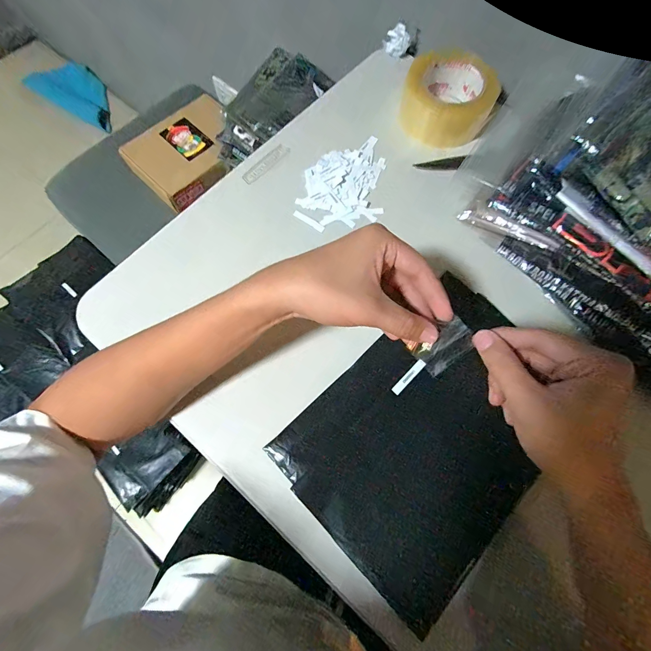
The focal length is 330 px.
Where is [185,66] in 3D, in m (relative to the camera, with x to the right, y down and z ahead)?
(-0.666, -1.233, 1.589)

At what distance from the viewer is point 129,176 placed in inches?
39.68

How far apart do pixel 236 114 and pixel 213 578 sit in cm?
78.3

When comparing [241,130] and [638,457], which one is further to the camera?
[241,130]

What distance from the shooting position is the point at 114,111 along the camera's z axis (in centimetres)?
164.4

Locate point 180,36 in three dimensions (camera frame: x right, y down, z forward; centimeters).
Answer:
(-66.1, -131.5, 151.9)

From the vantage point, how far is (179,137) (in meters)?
0.815

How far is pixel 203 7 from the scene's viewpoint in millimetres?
1445

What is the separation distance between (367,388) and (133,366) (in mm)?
211

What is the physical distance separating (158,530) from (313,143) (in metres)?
1.066

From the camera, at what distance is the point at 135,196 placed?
1.038 meters

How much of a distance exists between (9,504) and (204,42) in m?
1.970

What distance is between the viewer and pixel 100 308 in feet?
1.233

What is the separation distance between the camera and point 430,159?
440 mm

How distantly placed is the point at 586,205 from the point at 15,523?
0.501 m

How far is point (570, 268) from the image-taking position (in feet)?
1.096

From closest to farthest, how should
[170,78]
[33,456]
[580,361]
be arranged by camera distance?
[580,361] < [33,456] < [170,78]

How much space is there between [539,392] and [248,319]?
212mm

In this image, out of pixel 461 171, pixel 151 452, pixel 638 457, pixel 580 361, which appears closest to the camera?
pixel 580 361

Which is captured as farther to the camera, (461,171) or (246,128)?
(246,128)

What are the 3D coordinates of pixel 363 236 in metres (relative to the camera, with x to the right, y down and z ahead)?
(0.029, -0.067, 0.250)

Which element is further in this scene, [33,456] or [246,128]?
[246,128]

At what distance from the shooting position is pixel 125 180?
100.3 cm
